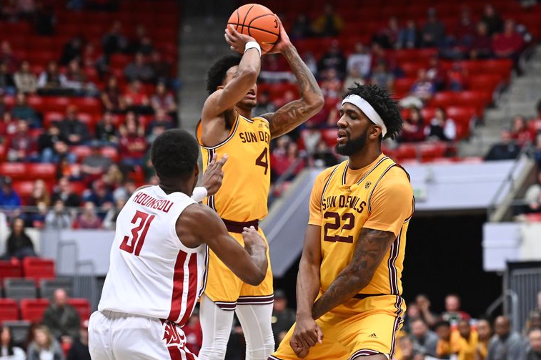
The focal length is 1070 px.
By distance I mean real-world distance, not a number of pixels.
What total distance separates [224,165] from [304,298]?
128 cm

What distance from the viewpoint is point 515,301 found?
17.6m

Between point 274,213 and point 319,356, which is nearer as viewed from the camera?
point 319,356

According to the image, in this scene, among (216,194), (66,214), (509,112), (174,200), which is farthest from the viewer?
(509,112)

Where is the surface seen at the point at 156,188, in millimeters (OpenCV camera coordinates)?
(-722, 54, 6768)

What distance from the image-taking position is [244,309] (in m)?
8.31

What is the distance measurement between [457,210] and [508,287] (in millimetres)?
3223

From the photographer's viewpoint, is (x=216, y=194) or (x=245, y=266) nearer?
(x=245, y=266)

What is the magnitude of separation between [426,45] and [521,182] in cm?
733

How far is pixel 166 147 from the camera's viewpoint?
6607 mm

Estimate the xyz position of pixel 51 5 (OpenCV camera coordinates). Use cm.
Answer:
(-599, -478, 2936)

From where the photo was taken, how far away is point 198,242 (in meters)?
6.59

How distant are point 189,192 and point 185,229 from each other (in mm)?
347

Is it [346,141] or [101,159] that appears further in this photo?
[101,159]

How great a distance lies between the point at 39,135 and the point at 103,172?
5.91 feet

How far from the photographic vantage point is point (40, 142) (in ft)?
75.0

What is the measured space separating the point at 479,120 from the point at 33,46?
1164 centimetres

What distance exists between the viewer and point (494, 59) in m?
25.9

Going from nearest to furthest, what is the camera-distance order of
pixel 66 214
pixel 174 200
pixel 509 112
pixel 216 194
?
pixel 174 200
pixel 216 194
pixel 66 214
pixel 509 112

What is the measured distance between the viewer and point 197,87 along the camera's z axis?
28956mm

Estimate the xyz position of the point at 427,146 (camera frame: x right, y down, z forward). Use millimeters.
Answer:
(3298, -705, 22508)

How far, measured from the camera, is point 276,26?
28.4ft

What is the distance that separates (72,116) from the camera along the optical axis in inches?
937
